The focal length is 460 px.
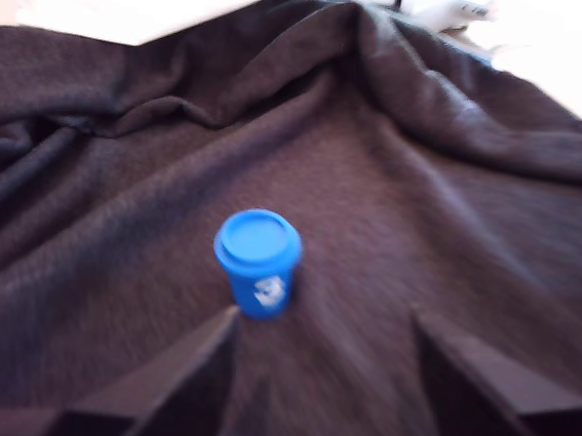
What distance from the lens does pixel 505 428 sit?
8.0 cm

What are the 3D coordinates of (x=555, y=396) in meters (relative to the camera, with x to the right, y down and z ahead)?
(0.045, 0.031, 0.079)

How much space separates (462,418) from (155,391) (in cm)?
6.2

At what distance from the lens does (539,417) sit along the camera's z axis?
0.234 feet

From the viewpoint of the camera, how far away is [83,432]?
0.209 feet

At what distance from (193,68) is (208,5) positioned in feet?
0.155

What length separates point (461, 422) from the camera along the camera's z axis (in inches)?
3.87

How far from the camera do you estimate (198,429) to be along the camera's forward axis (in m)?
0.103

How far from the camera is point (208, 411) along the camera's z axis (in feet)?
0.354

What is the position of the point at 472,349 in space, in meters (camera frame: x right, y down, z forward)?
(0.039, 0.028, 0.099)

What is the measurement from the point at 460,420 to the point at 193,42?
1.037 feet

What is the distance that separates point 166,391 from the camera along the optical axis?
0.088 m

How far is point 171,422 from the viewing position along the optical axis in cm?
8.9
